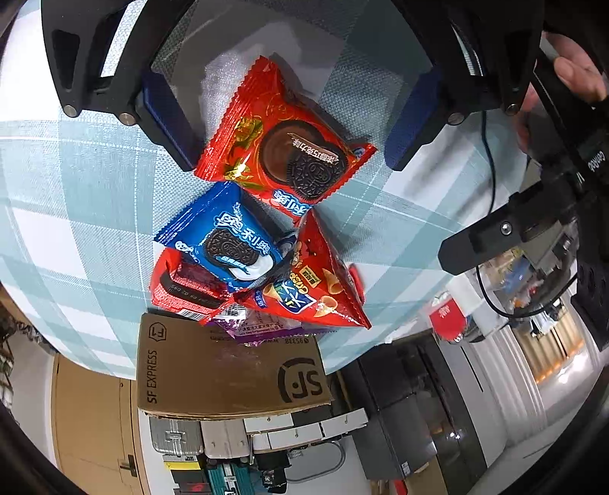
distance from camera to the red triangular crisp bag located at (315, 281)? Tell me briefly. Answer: Roughly 13.9 cm from the viewpoint.
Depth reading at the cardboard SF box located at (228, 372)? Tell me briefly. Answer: Estimated at 18.6 cm.
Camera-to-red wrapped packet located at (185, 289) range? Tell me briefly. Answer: Around 14.9 cm.
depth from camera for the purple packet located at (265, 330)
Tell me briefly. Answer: Somewhere near 16.7 cm.
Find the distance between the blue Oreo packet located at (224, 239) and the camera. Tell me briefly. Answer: Approximately 13.1 cm.
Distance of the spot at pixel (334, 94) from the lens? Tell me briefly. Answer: Roughly 11.2 cm from the viewpoint.
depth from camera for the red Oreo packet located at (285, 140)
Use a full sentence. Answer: The red Oreo packet located at (285, 140) sits about 9.8 cm away.
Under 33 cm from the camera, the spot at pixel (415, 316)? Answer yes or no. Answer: no
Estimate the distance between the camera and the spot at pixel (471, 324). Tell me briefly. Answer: Looks like 124.8 cm.
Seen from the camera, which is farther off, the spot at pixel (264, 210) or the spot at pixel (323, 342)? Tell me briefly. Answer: The spot at pixel (323, 342) is more distant.
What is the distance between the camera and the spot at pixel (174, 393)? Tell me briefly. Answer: Close to 14.4 cm.
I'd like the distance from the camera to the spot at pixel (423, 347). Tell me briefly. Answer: Estimated at 223.8 cm.
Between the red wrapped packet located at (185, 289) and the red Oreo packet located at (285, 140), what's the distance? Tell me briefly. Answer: It comes to 12.0 cm.
